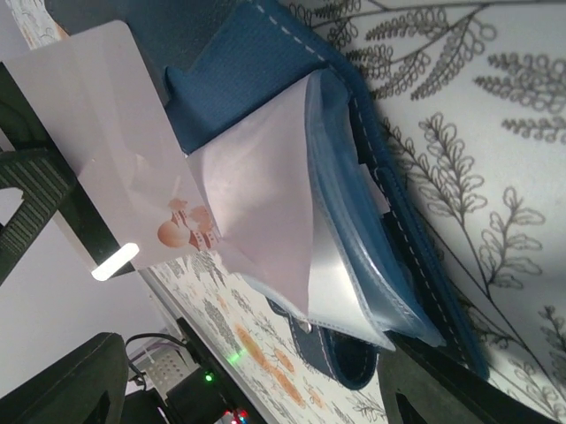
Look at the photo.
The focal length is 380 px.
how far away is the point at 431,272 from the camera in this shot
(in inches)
It's roughly 3.4 inches from the lens.
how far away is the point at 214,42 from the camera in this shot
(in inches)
It's roughly 3.8 inches from the lens.
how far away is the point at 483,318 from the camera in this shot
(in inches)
It's roughly 3.4 inches from the lens.
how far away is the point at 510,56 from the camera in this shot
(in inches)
It's roughly 2.2 inches from the lens.
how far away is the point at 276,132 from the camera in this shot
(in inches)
It's roughly 3.4 inches from the lens.
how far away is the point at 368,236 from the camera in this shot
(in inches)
It's roughly 3.1 inches from the lens.
